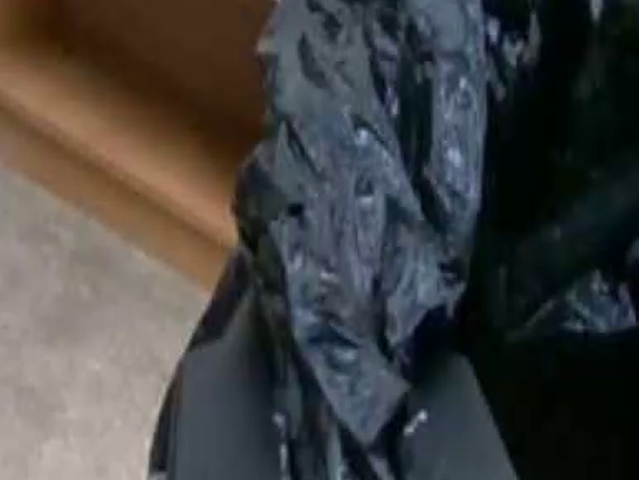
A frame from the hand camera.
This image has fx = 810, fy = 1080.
I want the one farther from the camera, point [451, 229] or point [343, 474]. Answer in a sentence. -> Given point [451, 229] and point [343, 474], the farther one from the lens is point [451, 229].
Checking: how far is point [151, 113] from my camera right now? Tell me briefly. -> Point [151, 113] is at a depth of 108.3 cm.
In the actual world, point [38, 240] is how far from point [76, 287]? Answer in a sentence. -> In the real scene, point [38, 240] and point [76, 287] are separated by 6.7 cm, point to point.
Can you tell how far point [38, 240] is from the camera? Tell me briefly. -> Point [38, 240] sits 87.9 cm from the camera.
Taking 200 cm as the threshold, is point [58, 214] beyond it from the camera? -> no
Depth estimate for point [76, 287], please. Tell me briefly. -> Point [76, 287] sits 85.5 cm from the camera.
